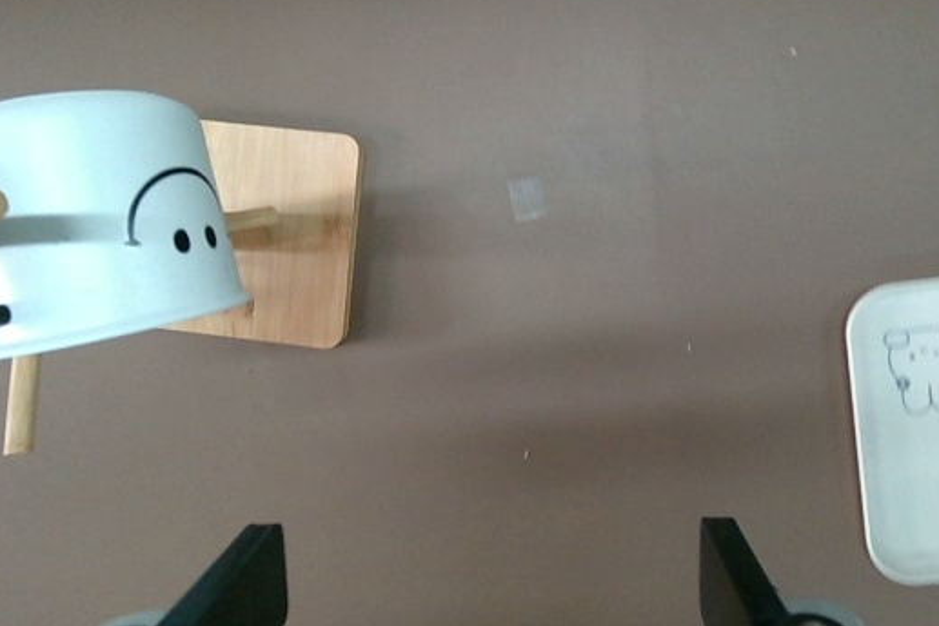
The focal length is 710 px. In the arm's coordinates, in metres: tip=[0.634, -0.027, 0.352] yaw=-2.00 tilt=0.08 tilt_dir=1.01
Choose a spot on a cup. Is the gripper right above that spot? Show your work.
Cup: pixel (97, 218)
Spot straight below the gripper: (566, 316)
Error right in the image ~ -0.152 m
Error up in the image ~ 0.077 m
Image right, in the arm's axes = (cos(yaw), sin(yaw)) = (cos(-2.00), sin(-2.00)) = (-0.416, -0.909)
Image up, in the arm's axes = (-sin(yaw), cos(yaw)) = (0.909, -0.416)
Move = error right * image right + error up * image up = -0.152 * (-0.416, -0.909) + 0.077 * (0.909, -0.416) = (0.133, 0.106) m
Goal = tip + move = (0.634, -0.027) + (0.133, 0.106) = (0.767, 0.079) m
Distance to move = sqrt(0.133**2 + 0.106**2) = 0.170 m
Lined up (within 0.02 m)? 0.170 >= 0.02, so no
